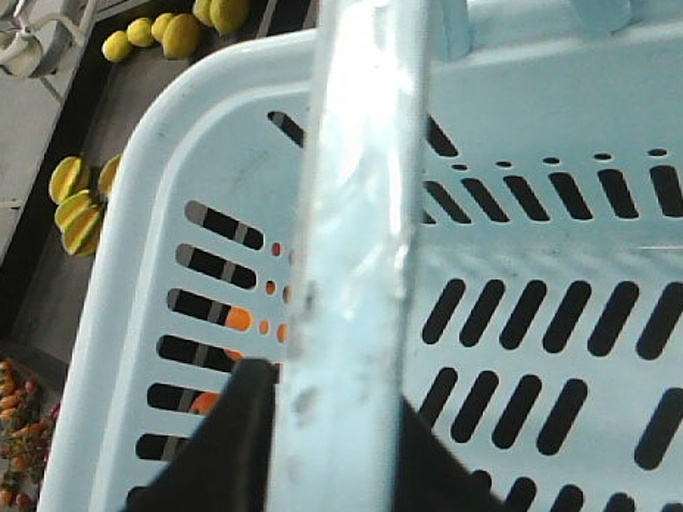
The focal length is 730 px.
Operator: Compute the depth of pixel (47, 211) in camera coordinates. In metres, please. Use a full sentence.
Robot: From the viewpoint of this photo, pixel (47, 211) is 1.513 m away.
Operator: What's the camera's distance to pixel (68, 190) in metres? Use a full sentence.
Robot: Pixel (68, 190) has a depth from the camera of 1.427 m.
Operator: distance pixel (162, 152) and pixel (585, 336)
In metres, please. Use a full sentence.
Robot: The real-world distance between pixel (162, 152) and pixel (585, 336) is approximately 0.184 m.
Operator: How far from pixel (660, 448) is pixel (536, 449) in metres? Use a full sentence.
Robot: The distance from pixel (536, 449) to pixel (660, 448) is 0.046 m.
Operator: From the camera's point of view, is pixel (162, 152) or pixel (585, 336) farther away? Use a full sentence.
Robot: Of pixel (585, 336) and pixel (162, 152), the one sitting further away is pixel (585, 336).
Operator: camera to pixel (418, 259) distance pls
In metres, please. Use a full sentence.
Robot: Along the camera's viewing axis, pixel (418, 259) is 0.351 m out.
